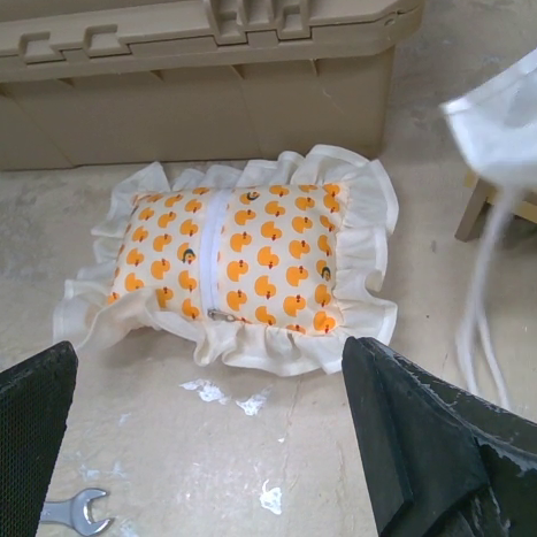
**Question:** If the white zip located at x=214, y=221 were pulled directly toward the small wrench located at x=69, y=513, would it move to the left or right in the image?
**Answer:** left

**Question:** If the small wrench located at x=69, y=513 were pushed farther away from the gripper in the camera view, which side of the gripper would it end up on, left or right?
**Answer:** left

